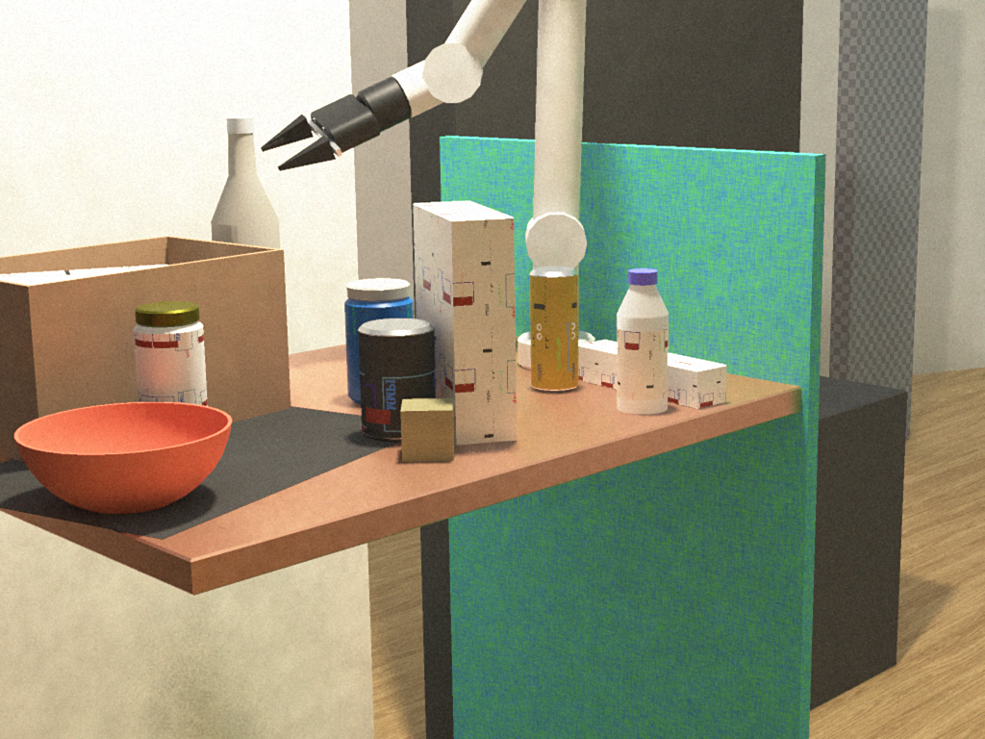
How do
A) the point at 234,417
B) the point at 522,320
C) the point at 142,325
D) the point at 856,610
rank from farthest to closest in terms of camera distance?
the point at 856,610
the point at 522,320
the point at 234,417
the point at 142,325

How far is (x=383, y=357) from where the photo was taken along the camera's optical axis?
1.471 m

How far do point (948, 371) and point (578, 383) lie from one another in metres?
4.397

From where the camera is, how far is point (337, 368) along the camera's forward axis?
1.836 meters

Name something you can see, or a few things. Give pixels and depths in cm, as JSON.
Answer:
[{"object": "can", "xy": [554, 329], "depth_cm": 166.8}, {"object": "bottle", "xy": [643, 346], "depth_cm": 157.1}]

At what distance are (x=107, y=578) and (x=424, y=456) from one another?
78.7 cm

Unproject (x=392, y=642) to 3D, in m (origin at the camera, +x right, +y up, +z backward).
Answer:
(-0.212, -0.582, -3.279)

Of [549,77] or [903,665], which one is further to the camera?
[903,665]

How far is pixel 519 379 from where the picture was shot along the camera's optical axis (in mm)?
1758

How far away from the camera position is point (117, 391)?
147.1 centimetres

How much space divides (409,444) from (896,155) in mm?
3454

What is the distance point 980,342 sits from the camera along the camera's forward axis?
19.124ft

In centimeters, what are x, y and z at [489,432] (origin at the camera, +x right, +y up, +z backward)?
(-0.3, -6.1, -148.1)

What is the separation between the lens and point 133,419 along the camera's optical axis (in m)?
1.387

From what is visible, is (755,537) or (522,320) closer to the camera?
(755,537)

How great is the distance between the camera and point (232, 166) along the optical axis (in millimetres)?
1702

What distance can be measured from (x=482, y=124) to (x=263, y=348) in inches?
34.35

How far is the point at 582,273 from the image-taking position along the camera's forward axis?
1.911 metres
